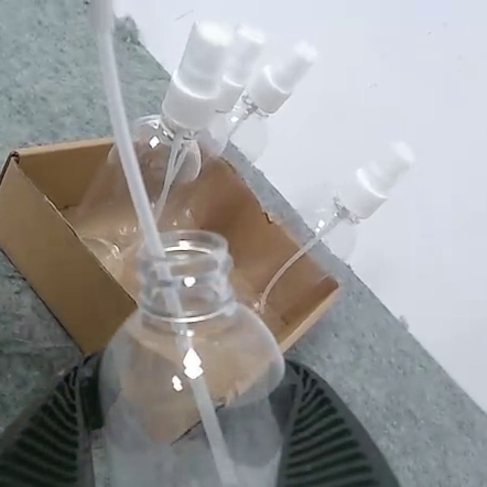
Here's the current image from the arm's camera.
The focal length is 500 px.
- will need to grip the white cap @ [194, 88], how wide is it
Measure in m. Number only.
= 0.017
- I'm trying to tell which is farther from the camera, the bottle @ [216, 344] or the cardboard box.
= cardboard box
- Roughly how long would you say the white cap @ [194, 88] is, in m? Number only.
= 0.042
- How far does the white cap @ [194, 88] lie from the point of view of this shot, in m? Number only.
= 0.204
